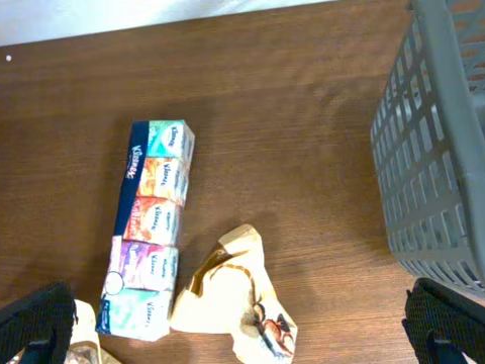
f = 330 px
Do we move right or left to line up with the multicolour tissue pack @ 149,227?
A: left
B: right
A
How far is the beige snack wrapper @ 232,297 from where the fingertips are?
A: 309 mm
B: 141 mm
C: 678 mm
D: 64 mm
A
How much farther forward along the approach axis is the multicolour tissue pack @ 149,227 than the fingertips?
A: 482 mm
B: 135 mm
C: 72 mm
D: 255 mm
D
